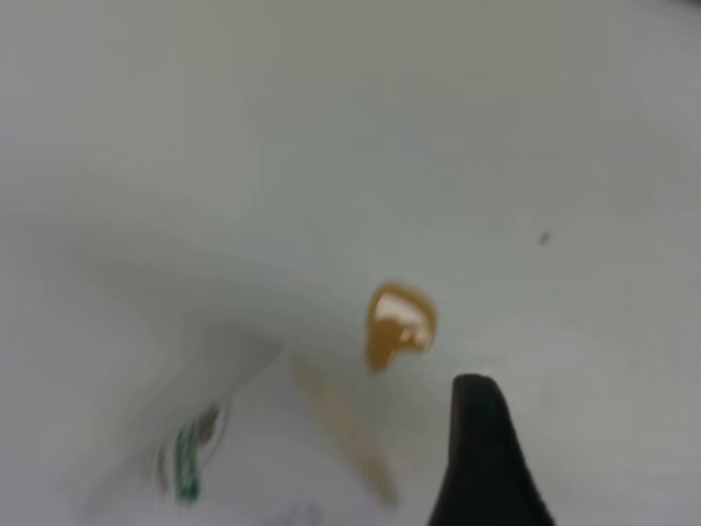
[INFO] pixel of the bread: bread not visible
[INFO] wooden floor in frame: false
[INFO] stain position in the image: column 400, row 323
